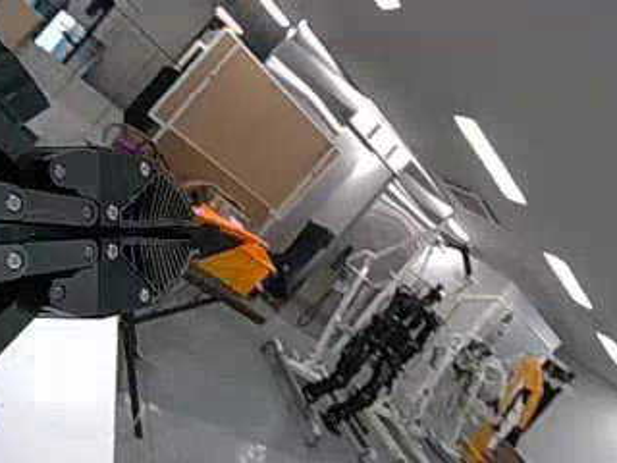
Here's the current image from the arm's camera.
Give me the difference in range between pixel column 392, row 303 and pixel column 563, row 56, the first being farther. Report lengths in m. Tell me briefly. 0.67 metres.
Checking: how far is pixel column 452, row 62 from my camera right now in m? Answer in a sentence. The camera is 3.28 metres from pixel column 452, row 62.
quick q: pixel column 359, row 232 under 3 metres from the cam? Nope.
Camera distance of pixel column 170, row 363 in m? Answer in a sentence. That's 2.40 metres.
